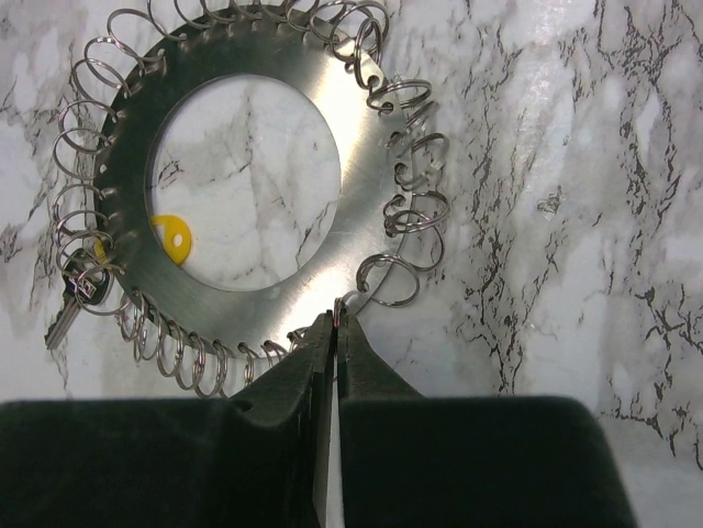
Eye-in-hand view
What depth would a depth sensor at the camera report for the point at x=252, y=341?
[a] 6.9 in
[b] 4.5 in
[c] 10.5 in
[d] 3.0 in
[a] 6.9 in
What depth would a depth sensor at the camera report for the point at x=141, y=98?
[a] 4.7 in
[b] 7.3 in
[b] 7.3 in
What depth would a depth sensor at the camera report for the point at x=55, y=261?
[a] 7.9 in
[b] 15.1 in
[a] 7.9 in
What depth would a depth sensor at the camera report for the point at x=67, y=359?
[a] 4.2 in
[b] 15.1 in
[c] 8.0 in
[c] 8.0 in
